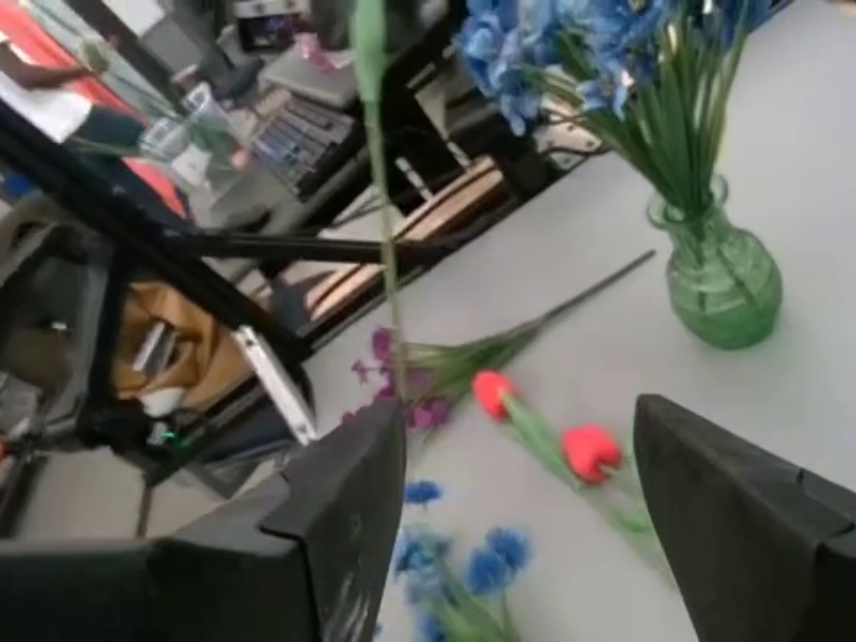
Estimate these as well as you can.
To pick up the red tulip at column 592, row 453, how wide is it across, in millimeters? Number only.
39
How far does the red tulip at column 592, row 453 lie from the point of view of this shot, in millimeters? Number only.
414
